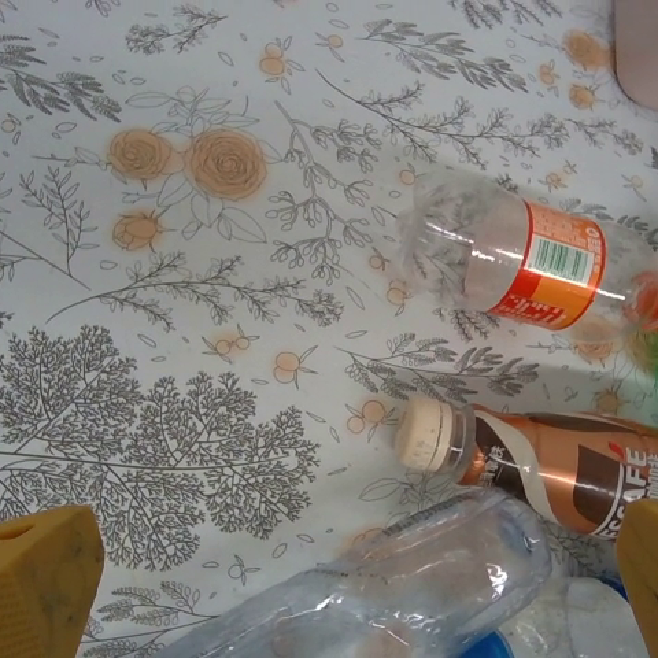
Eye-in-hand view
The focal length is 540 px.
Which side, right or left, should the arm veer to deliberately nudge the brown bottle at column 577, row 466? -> right
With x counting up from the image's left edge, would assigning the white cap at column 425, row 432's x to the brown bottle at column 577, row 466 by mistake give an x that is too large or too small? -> too small
